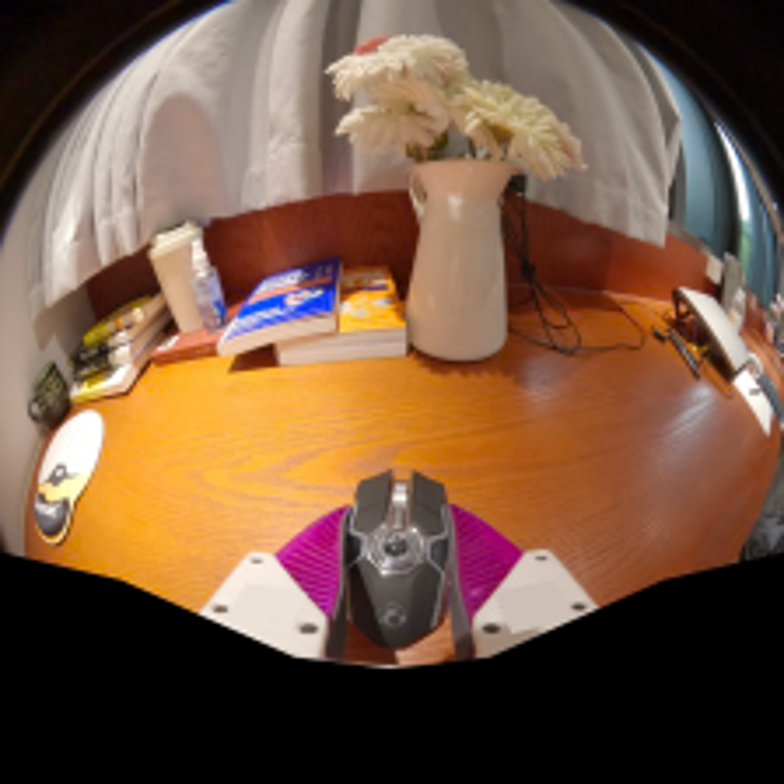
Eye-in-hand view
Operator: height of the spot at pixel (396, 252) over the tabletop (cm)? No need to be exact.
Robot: ~6 centimetres.
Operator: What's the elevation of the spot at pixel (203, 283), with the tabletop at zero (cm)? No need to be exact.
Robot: ~10 centimetres.
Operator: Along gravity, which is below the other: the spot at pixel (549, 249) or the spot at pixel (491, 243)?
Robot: The spot at pixel (549, 249).
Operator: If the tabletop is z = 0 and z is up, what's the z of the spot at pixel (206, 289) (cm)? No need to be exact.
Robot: ~9 centimetres.
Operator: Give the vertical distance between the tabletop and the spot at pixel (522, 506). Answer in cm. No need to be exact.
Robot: ~0 centimetres.
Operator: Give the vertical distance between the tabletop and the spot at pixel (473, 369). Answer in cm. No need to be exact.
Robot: ~0 centimetres.
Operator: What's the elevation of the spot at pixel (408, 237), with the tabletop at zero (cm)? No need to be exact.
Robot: ~9 centimetres.
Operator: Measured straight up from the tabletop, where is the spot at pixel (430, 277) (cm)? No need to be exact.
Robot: ~9 centimetres.
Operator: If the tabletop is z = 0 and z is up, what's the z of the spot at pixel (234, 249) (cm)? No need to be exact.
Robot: ~11 centimetres.
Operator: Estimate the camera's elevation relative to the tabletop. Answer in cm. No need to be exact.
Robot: ~20 centimetres.
